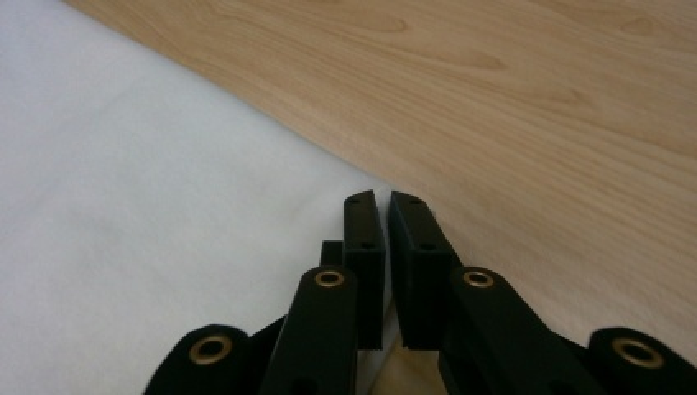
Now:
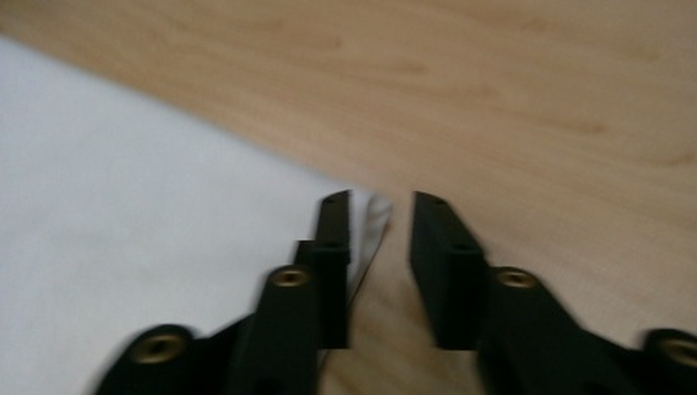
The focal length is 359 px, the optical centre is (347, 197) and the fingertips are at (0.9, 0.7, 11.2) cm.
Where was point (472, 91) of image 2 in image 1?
[558, 94]
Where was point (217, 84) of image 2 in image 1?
[264, 59]
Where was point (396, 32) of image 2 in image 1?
[472, 19]
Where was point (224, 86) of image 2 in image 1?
[271, 61]
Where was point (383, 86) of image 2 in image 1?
[453, 78]
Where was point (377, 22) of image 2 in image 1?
[450, 6]
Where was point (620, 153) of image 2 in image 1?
out of view
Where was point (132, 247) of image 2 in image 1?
[149, 239]
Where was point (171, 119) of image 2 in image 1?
[208, 93]
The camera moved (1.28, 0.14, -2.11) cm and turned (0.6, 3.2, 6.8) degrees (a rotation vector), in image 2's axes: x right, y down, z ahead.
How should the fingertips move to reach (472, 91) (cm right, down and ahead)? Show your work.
Match in image 1: (558, 94)
Lens distortion: small
With the camera's turn undone = (558, 94) rotated by (-0.6, -3.2, -6.8) degrees = (518, 79)
Parallax in x = 518 − 472 = 46 px
Pixels from centre = 518 − 347 = 171 px
Depth = (focal length × move right − pixels from centre × move ahead) / parallax = (359 × 1.28 − 171 × (-2.11)) / 46 = (459.52 − (-360.81)) / 46 = 820.33 / 46 = 17.8 cm
Right of the camera = (x − centre x) × depth / focal length = (472 − 347) × 17.8 / 359 = 6.2 cm
Down from the camera = (y − centre y) × depth / focal length = (91 − 197) × 17.8 / 359 = -5.3 cm
Offset = (right, down, depth) − fingertips = (6.2, -5.3, 17.8) − (0.9, 0.7, 11.2) = (5.3, -6.0, 6.6) cm
Between the fingers? no
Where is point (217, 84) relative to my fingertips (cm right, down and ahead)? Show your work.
Match in image 1: (264, 59)
Lens distortion: small
With the camera's turn undone = (264, 59) rotated by (-0.6, -3.2, -6.8) degrees = (227, 73)
Parallax in y = 73 − 84 = -11 px
Pixels from centre = 73 − 197 = -124 px
Depth = (focal length × move down − pixels from centre × move ahead) / parallax = (359 × 0.14 − (-124) × (-2.11)) / (-11) = (50.26 − 261.64) / (-11) = -211.38 / (-11) = 19.2 cm
Right of the camera = (x − centre x) × depth / focal length = (217 − 347) × 19.2 / 359 = -7.0 cm
Down from the camera = (y − centre y) × depth / focal length = (84 − 197) × 19.2 / 359 = -6.0 cm
Offset = (right, down, depth) − fingertips = (-7.0, -6.0, 19.2) − (0.9, 0.7, 11.2) = (-7.9, -6.7, 8.0) cm
Between the fingers? no
